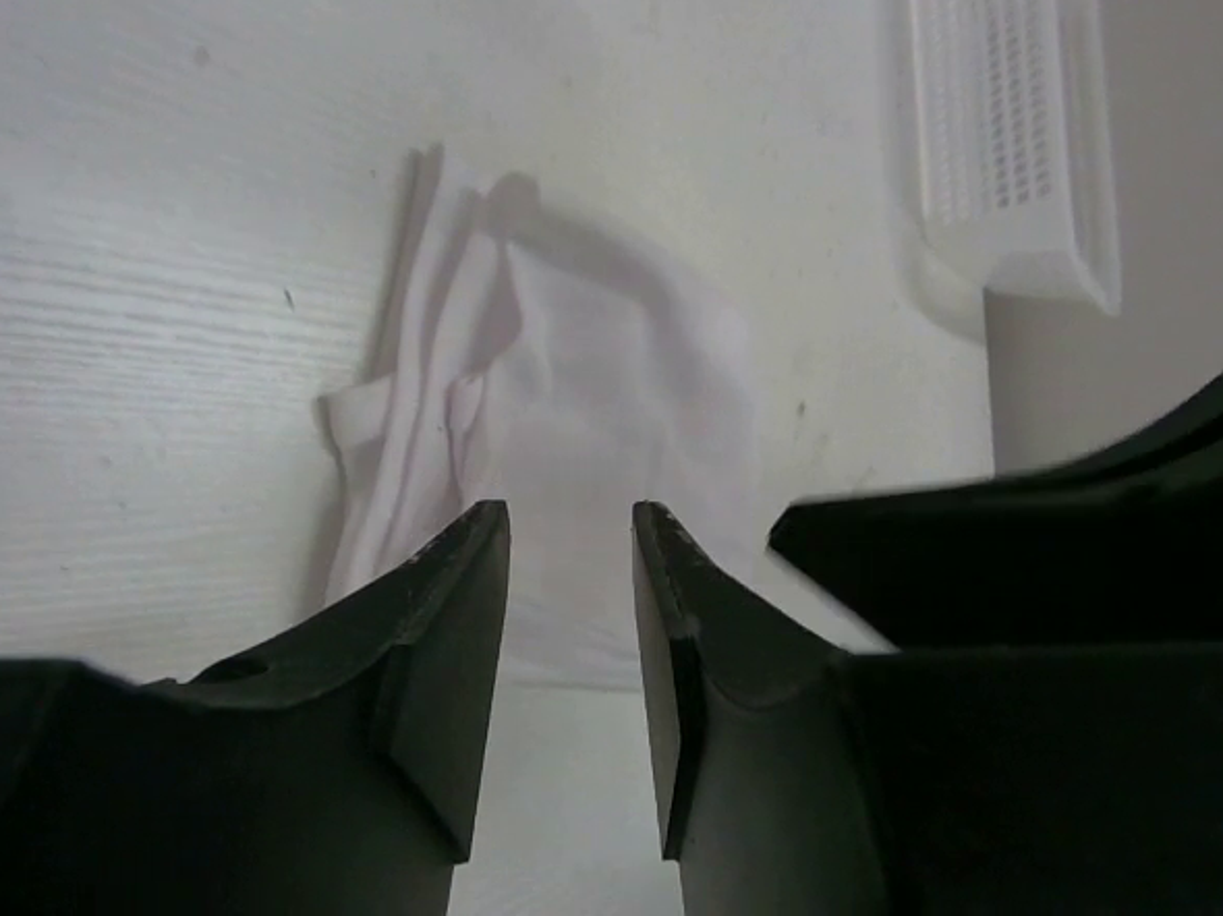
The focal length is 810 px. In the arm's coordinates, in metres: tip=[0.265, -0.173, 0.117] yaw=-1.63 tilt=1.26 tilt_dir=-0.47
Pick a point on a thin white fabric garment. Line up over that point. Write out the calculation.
Thin white fabric garment: at (569, 382)
Going straight down, the gripper lands at: (279, 539)
Offset right in the image ~ 0.108 m
Offset up in the image ~ 0.063 m
Image right, in the arm's axes = (cos(yaw), sin(yaw)) = (cos(-1.63), sin(-1.63)) = (-0.059, -0.998)
Image up, in the arm's axes = (-sin(yaw), cos(yaw)) = (0.998, -0.059)
Move = offset right * image right + offset up * image up = 0.108 * (-0.059, -0.998) + 0.063 * (0.998, -0.059) = (0.057, -0.112) m
New position = tip + move = (0.265, -0.173) + (0.057, -0.112) = (0.322, -0.285) m
Distance to move = sqrt(0.057**2 + (-0.112)**2) = 0.126 m
Lined up before the move (within 0.02 m)? 0.126 >= 0.02, so no
